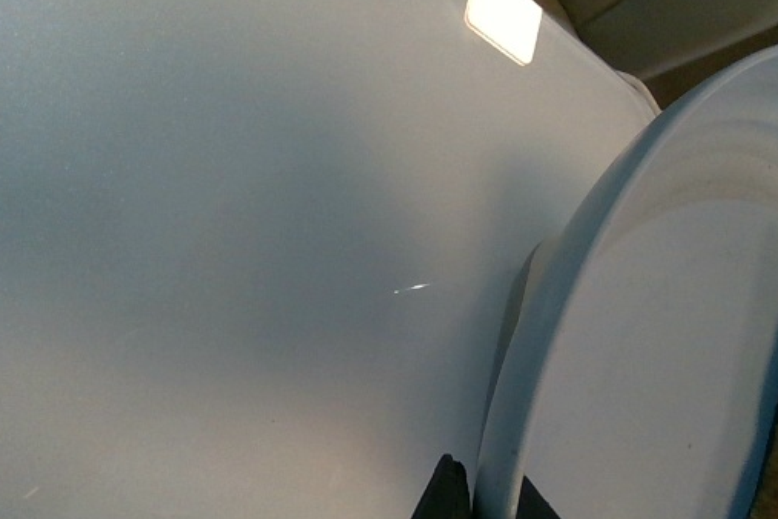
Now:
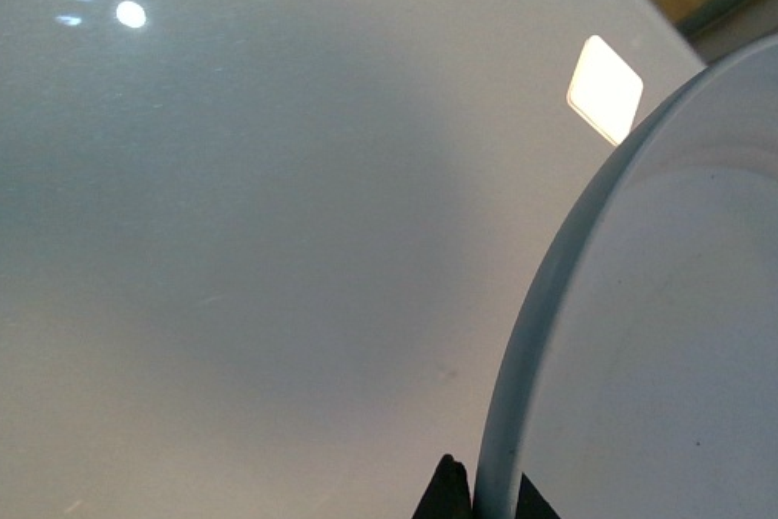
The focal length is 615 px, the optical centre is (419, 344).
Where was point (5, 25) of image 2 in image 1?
out of view
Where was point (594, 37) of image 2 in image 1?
out of view
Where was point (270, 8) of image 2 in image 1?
out of view
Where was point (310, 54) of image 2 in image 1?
out of view
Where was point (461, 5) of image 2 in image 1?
out of view
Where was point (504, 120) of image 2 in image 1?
out of view
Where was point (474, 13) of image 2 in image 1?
out of view
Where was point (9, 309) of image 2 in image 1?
out of view
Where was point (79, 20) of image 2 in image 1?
out of view
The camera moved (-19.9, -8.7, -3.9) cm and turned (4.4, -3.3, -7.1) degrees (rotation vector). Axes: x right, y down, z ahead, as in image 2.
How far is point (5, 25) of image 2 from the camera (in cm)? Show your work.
In image 1: out of view, so can't triangulate
Estimated depth ~ 25.7 cm
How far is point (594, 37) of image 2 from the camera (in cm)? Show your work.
In image 1: out of view, so can't triangulate
Estimated depth ~ 46.6 cm
